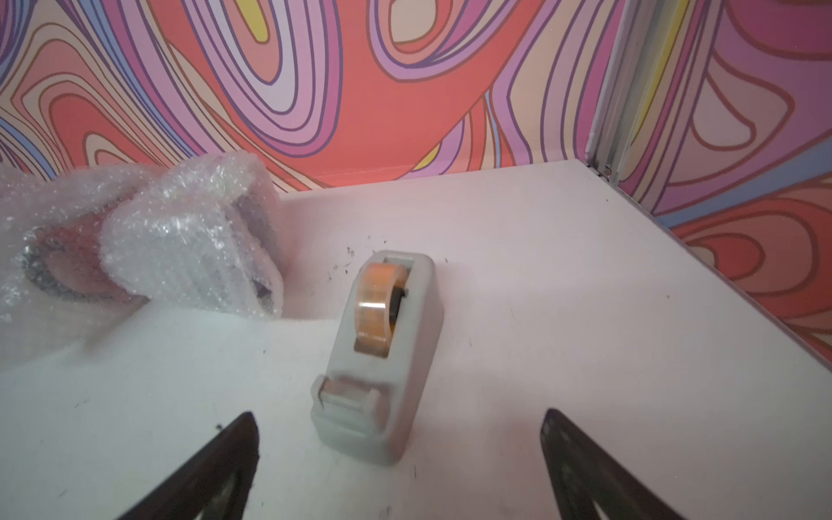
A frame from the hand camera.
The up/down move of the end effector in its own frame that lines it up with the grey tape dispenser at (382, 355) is 4 cm down.
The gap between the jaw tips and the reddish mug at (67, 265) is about 32 cm.
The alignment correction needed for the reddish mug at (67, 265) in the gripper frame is 28 cm left and 2 cm down.
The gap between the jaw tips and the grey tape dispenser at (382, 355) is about 8 cm.
